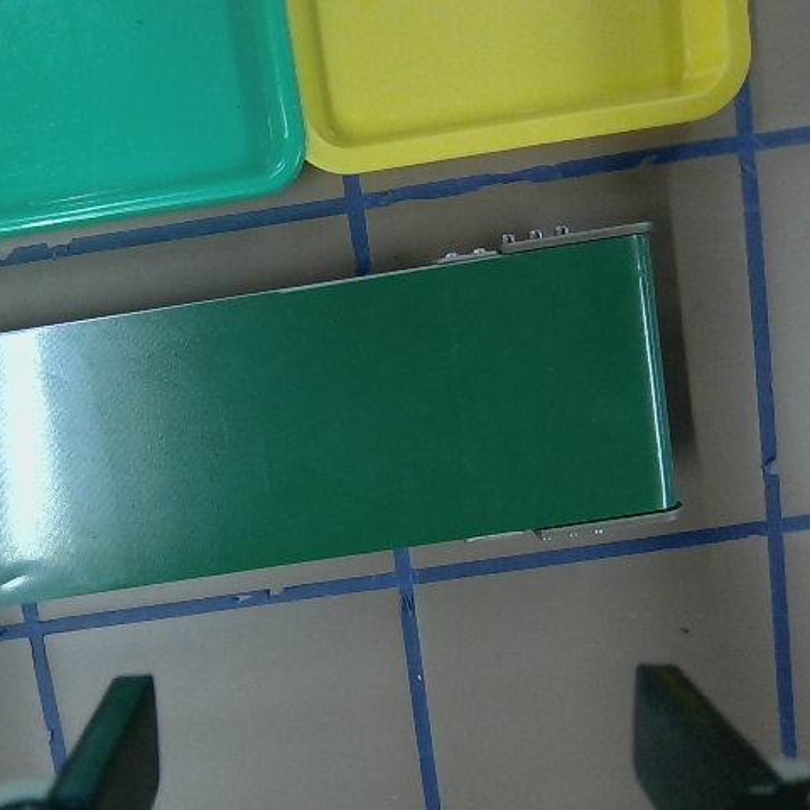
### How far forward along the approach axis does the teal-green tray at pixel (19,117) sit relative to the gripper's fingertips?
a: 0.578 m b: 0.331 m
b

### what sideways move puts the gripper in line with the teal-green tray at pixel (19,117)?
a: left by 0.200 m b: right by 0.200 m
a

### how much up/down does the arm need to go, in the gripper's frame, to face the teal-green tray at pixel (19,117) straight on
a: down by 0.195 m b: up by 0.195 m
b

